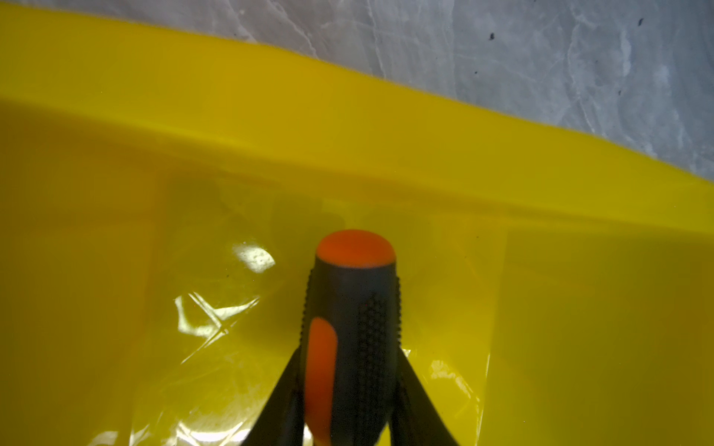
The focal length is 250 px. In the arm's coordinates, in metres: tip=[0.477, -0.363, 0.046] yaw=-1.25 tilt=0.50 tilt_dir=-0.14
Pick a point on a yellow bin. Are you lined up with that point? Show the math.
Yellow bin: at (142, 354)
Spot straight below the gripper: (352, 360)
Offset right in the picture ≈ -0.080 m
Offset up in the picture ≈ 0.001 m
Picture right, in the arm's axes = (cos(yaw), sin(yaw)) = (cos(-1.25), sin(-1.25)) = (0.315, -0.949)
Picture up, in the arm's axes = (-sin(yaw), cos(yaw)) = (0.949, 0.315)
Move = offset right · picture right + offset up · picture up = -0.080 · (0.315, -0.949) + 0.001 · (0.949, 0.315) = (-0.024, 0.076) m
Goal = tip + move = (0.477, -0.363) + (-0.024, 0.076) = (0.453, -0.287) m
Length of the move = √((-0.024)² + 0.076²) = 0.080 m
Lined up (within 0.02 m)? 0.080 ≥ 0.02, so no
